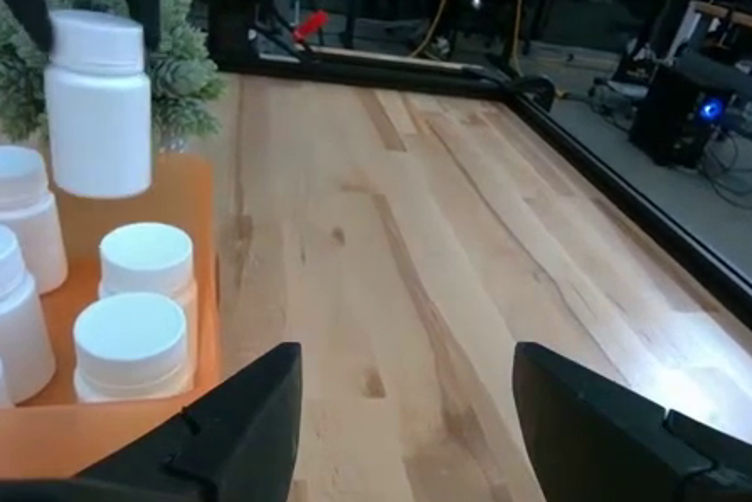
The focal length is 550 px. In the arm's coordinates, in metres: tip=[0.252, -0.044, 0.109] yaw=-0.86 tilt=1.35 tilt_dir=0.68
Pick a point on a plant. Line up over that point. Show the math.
Plant: at (7, 61)
Going straight down, the gripper lands: below the image
Error right in the image: about -0.213 m
Error up in the image: about 0.240 m
Image right, in the arm's axes = (cos(yaw), sin(yaw)) = (cos(-0.86), sin(-0.86)) = (0.652, -0.758)
Image up, in the arm's axes = (-sin(yaw), cos(yaw)) = (0.758, 0.652)
Move = error right * image right + error up * image up = -0.213 * (0.652, -0.758) + 0.240 * (0.758, 0.652) = (0.043, 0.318) m
Goal = tip + move = (0.252, -0.044) + (0.043, 0.318) = (0.295, 0.274) m
Distance to move = sqrt(0.043^2 + 0.318^2) = 0.321 m
Lined up before moving (within 0.02 m)? 0.321 >= 0.02, so no
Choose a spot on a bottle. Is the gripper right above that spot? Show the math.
Bottle: at (96, 85)
Going straight down, the gripper lands: below the image
Error right in the image: about -0.117 m
Error up in the image: about 0.137 m
Image right, in the arm's axes = (cos(yaw), sin(yaw)) = (cos(-0.86), sin(-0.86)) = (0.652, -0.758)
Image up, in the arm's axes = (-sin(yaw), cos(yaw)) = (0.758, 0.652)
Move = error right * image right + error up * image up = -0.117 * (0.652, -0.758) + 0.137 * (0.758, 0.652) = (0.028, 0.178) m
Goal = tip + move = (0.252, -0.044) + (0.028, 0.178) = (0.280, 0.134) m
Distance to move = sqrt(0.028^2 + 0.178^2) = 0.180 m
Lined up (within 0.02 m)? 0.180 >= 0.02, so no
